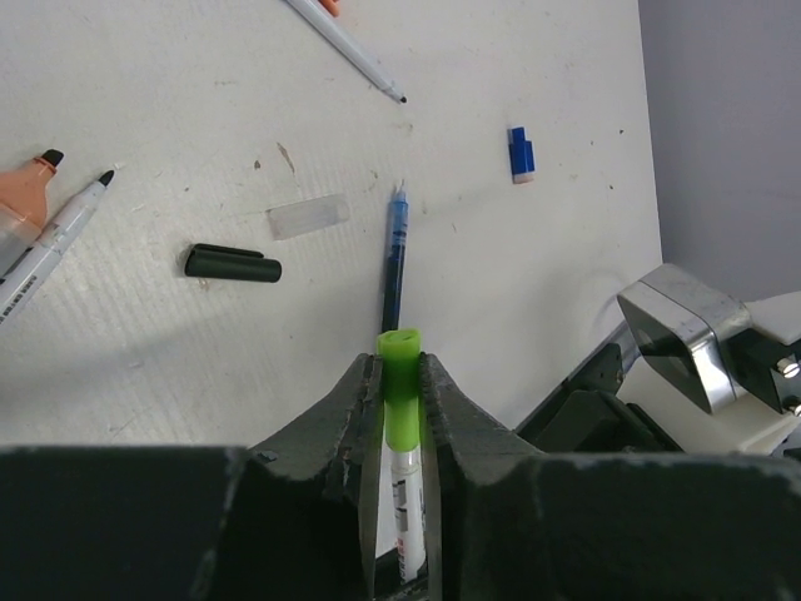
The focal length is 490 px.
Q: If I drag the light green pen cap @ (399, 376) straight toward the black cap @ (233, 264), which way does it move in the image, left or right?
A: left
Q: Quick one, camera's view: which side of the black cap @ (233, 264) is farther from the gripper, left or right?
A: left
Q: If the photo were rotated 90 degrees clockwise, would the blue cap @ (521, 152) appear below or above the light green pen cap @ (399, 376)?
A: below
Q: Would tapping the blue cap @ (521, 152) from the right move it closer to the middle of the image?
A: yes
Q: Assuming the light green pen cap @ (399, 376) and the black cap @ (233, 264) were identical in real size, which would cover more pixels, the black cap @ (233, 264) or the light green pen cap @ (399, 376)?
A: the light green pen cap
